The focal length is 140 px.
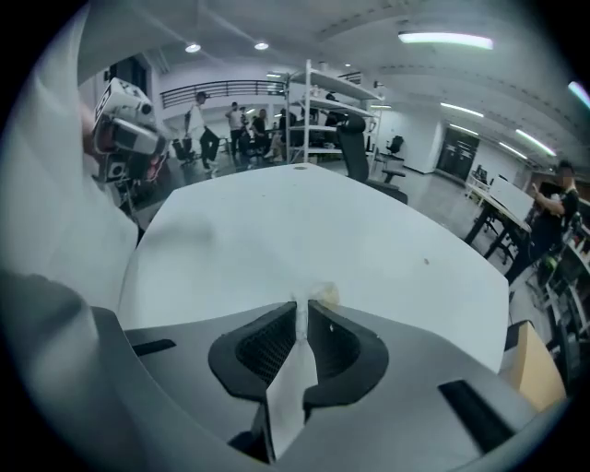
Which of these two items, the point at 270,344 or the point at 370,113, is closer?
the point at 270,344

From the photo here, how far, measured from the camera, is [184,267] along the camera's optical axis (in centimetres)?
16.0

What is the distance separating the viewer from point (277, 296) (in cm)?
13.8

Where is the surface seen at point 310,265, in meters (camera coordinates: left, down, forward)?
(-0.011, 0.037, 0.170)

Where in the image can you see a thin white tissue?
[301,324]

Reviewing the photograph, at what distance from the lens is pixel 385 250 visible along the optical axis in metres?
0.187

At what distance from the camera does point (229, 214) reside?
26.5cm

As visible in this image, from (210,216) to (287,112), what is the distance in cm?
267.8

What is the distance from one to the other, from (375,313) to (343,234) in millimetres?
124

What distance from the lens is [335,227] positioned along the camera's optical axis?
23.0cm

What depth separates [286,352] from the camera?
84 millimetres

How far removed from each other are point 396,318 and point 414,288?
0.169 feet

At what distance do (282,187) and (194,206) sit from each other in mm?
237

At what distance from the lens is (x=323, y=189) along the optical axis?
1.177 ft

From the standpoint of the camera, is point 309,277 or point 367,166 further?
point 367,166

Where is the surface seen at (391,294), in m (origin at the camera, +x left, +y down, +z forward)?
(-0.101, 0.067, 0.134)

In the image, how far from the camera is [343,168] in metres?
2.987

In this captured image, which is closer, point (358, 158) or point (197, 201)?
point (197, 201)
